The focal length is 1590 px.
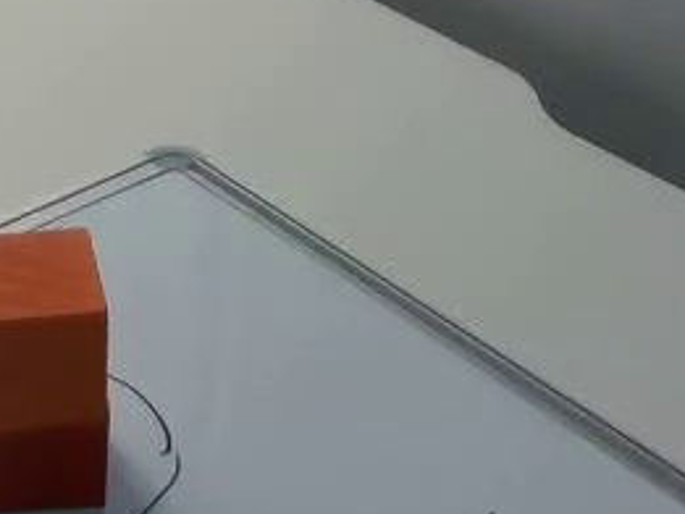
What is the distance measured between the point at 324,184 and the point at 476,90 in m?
0.147

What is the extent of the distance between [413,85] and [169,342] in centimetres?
29.0

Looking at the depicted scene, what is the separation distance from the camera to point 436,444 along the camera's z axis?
659 mm

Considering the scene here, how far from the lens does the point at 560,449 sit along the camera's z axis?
2.191ft

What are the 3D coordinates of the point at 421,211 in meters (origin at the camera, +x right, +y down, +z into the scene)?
(0.039, -0.023, 0.808)

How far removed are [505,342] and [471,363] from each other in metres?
0.030

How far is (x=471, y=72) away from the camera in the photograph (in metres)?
0.937

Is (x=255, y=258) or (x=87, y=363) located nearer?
(x=87, y=363)

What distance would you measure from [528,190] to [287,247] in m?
0.150

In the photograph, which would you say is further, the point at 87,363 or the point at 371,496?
the point at 371,496

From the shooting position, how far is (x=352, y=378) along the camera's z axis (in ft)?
2.247

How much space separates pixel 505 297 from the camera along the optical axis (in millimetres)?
758

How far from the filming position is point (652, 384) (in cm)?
72.1

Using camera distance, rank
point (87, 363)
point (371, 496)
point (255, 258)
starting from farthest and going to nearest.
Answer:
point (255, 258) > point (371, 496) > point (87, 363)

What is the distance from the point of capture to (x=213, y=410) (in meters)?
0.654

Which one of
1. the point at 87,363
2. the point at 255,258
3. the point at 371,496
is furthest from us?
the point at 255,258

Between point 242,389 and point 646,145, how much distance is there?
0.381 metres

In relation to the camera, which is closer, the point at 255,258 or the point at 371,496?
the point at 371,496

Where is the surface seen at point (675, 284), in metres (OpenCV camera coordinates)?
(0.159, 0.013, 0.789)

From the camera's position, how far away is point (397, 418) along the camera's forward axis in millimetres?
667

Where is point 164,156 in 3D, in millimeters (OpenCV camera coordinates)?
(-90, -51, 803)

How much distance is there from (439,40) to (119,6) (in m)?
0.192

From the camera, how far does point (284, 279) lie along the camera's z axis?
73.5 centimetres
